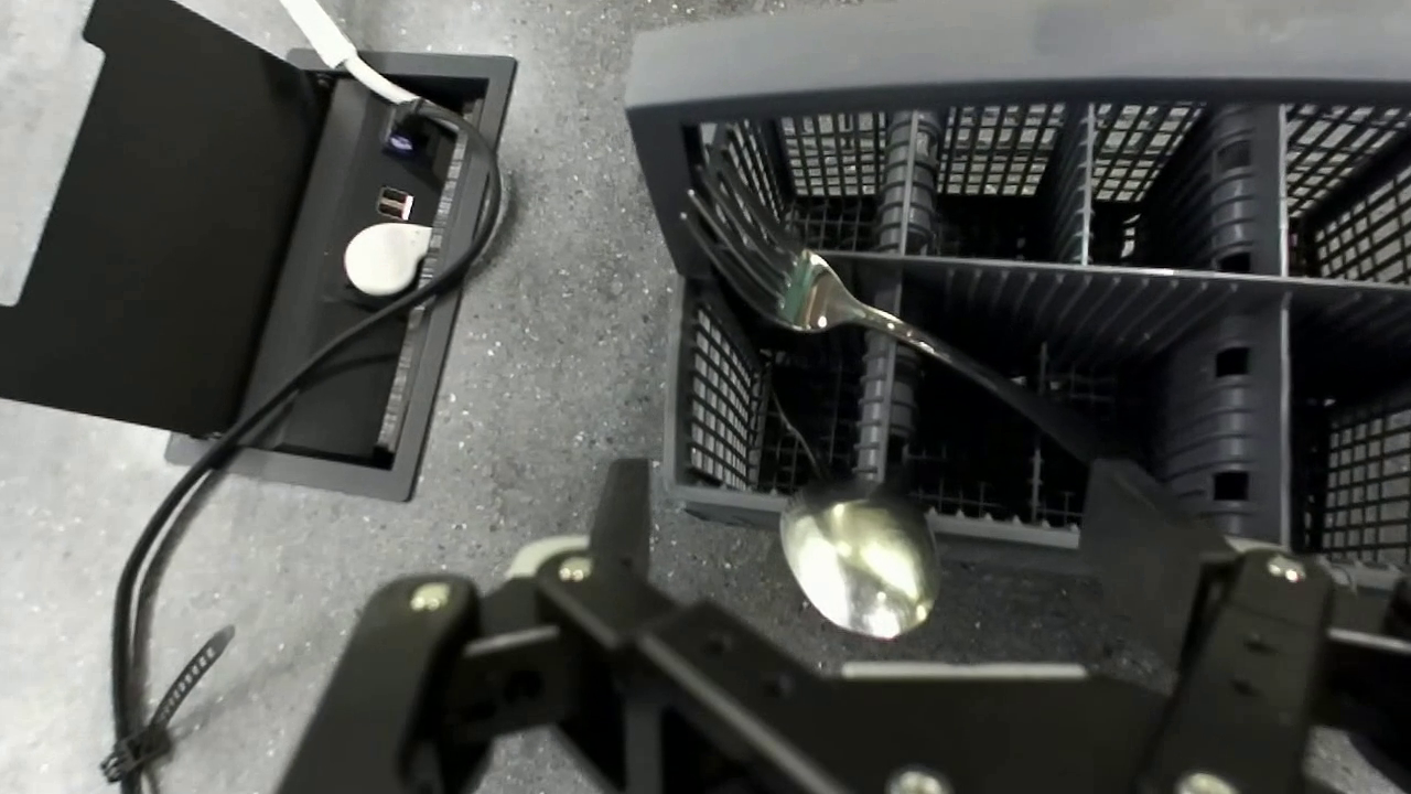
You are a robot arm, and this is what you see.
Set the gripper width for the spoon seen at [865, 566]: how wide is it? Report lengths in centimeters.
About 3.8 centimeters

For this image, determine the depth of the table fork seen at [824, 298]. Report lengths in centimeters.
About 22.2 centimeters

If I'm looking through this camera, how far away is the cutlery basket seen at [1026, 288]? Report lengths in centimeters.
About 23.1 centimeters

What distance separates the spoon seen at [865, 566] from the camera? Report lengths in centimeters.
About 19.5 centimeters

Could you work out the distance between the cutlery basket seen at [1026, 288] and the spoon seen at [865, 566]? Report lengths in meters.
About 0.096 meters

